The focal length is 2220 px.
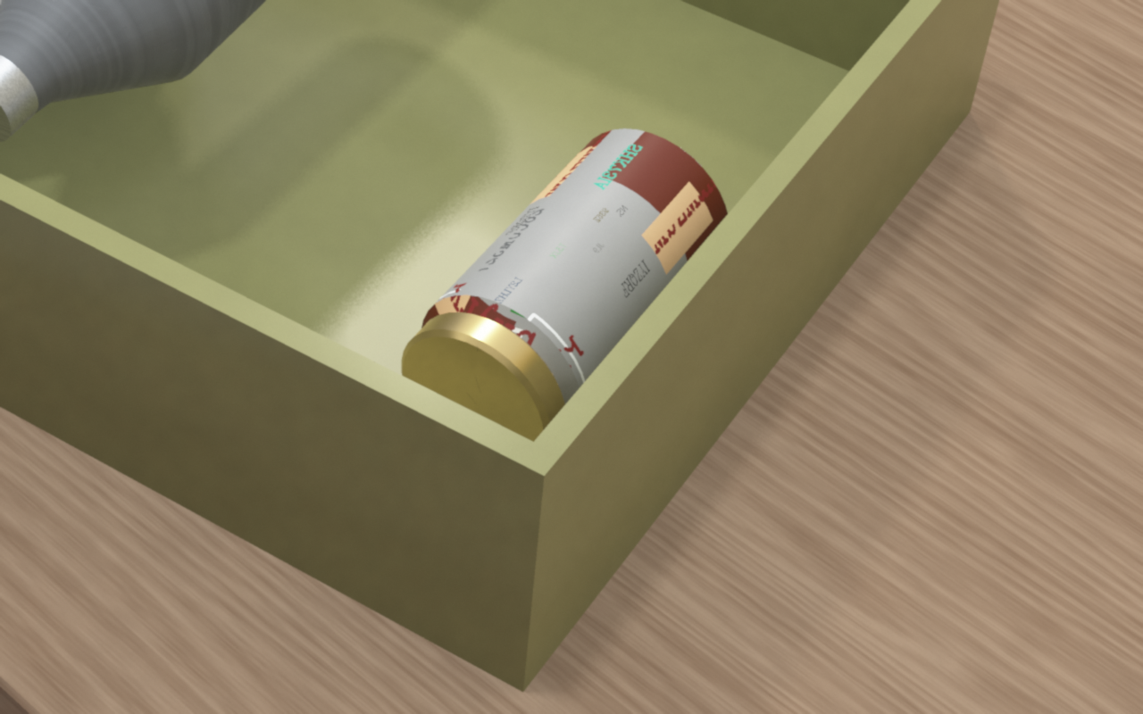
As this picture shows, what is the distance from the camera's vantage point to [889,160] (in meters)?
0.948

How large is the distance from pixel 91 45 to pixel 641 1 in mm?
336

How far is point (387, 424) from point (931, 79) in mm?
332

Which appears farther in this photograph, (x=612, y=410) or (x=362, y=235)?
(x=362, y=235)

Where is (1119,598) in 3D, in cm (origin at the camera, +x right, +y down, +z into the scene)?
(21.0, 9.3, 85.2)

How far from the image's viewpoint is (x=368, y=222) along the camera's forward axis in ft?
3.156

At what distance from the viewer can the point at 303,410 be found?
0.766 meters

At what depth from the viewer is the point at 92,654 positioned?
0.799 meters

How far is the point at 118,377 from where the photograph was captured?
81.7cm

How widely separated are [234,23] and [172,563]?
215 mm

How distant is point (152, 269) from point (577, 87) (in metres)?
0.321

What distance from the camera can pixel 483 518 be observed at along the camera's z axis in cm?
74.8

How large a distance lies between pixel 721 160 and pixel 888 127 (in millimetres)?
107

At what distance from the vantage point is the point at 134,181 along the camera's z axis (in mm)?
969

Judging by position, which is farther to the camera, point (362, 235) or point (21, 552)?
point (362, 235)

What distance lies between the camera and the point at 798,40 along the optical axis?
3.491 feet

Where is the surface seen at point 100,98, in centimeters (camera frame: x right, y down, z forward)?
(-21.3, -11.7, 100.6)

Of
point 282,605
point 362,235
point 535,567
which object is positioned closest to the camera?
point 535,567

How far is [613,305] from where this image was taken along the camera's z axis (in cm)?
85.1

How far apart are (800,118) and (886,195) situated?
80mm

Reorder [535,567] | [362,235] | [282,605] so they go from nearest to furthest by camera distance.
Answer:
[535,567], [282,605], [362,235]

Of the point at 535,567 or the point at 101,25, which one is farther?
the point at 101,25

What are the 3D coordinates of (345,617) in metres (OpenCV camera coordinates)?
(-0.084, 0.096, 0.819)
